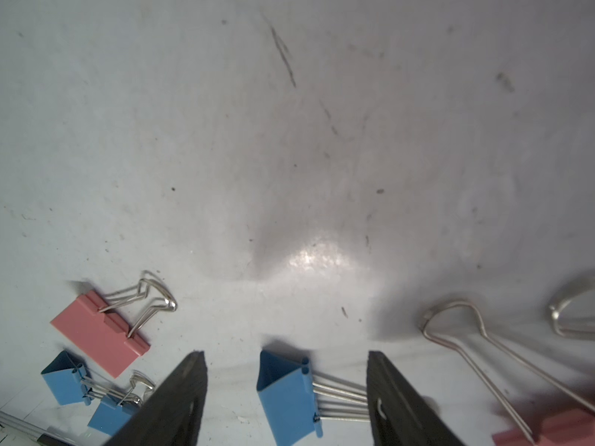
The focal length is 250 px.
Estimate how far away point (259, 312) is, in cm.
11.3
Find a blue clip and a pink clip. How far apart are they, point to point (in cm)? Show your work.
Blue clip: pixel (284, 387), depth ≈ 11.5 cm
Pink clip: pixel (574, 428), depth ≈ 8.2 cm
Difference in the image plane ≈ 9.6 cm
Depth difference = 11.5 - 8.2 = 3.3 cm
Distance = √(difference in the image plane² + depth difference²) = √(9.6² + 3.3²) = 10.2 cm
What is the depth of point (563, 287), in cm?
6.9
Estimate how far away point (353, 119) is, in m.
0.067
